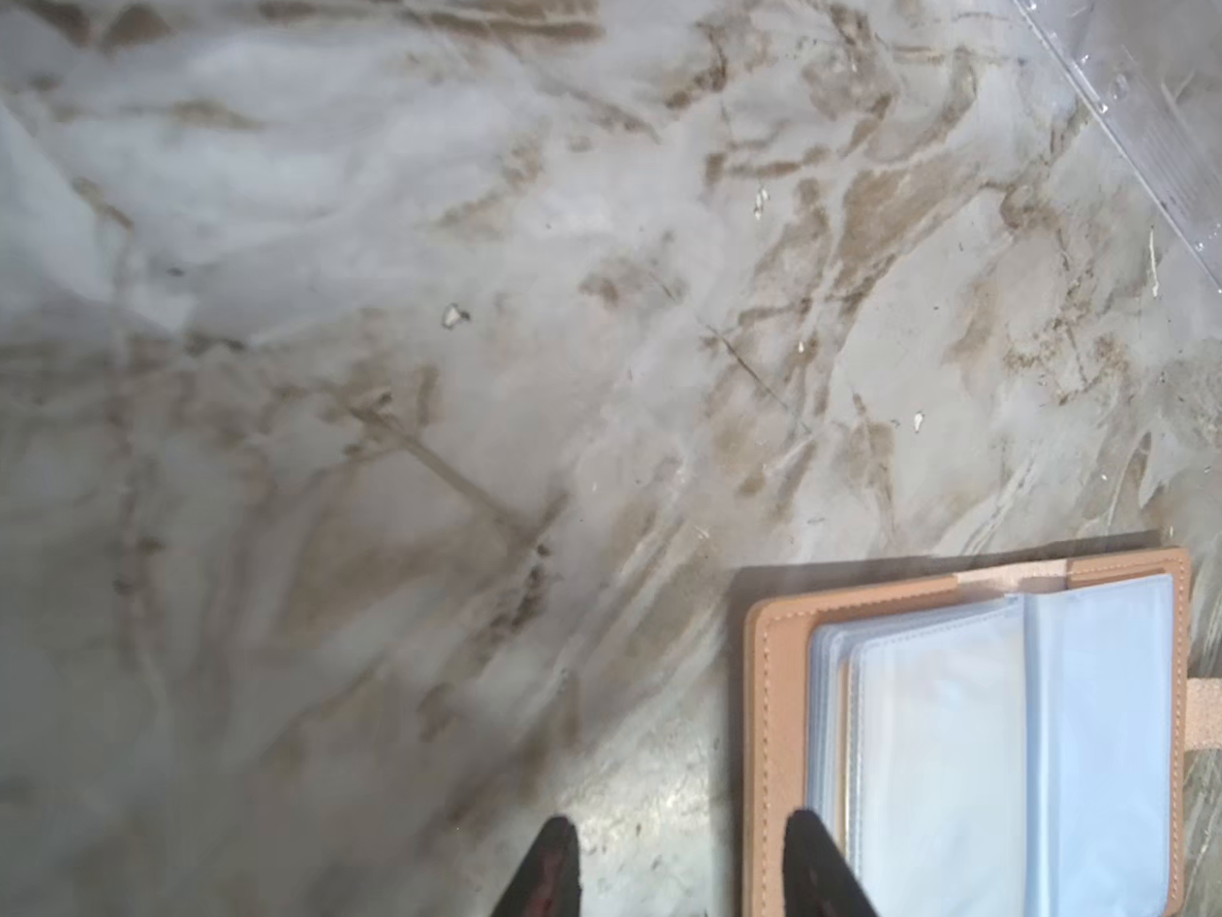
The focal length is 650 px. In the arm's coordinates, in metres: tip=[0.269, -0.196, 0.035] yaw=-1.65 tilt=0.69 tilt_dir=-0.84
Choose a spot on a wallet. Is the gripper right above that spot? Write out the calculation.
Wallet: pixel (1057, 728)
Where the gripper would land: (618, 786)
Offset right in the picture ~ 0.115 m
Offset up in the picture ~ -0.007 m, ignoring height (the point only appears above the landing spot because of the viewpoint)
Picture right, in the arm's axes = (cos(yaw), sin(yaw)) = (cos(-1.65), sin(-1.65)) = (-0.079, -0.997)
Picture up, in the arm's axes = (-sin(yaw), cos(yaw)) = (0.997, -0.079)
Move = offset right * picture right + offset up * picture up = 0.115 * (-0.079, -0.997) + (-0.007) * (0.997, -0.079) = (-0.016, -0.114) m
Goal = tip + move = (0.269, -0.196) + (-0.016, -0.114) = (0.253, -0.310) m
Distance to move = sqrt((-0.016)**2 + (-0.114)**2) = 0.115 m
Lined up (within 0.02 m)? 0.115 >= 0.02, so no
